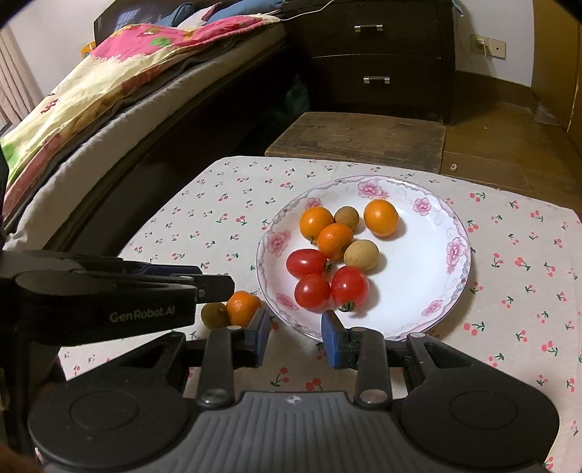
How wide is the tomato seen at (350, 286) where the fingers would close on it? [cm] That'd be about 3.0 cm.
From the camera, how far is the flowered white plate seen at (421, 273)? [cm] Close to 21.6 cm.
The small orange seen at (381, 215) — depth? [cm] It's 24.0 cm away.
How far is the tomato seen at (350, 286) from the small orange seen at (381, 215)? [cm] Roughly 8.0 cm in a straight line.
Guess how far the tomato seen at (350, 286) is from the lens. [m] Its depth is about 0.200 m.
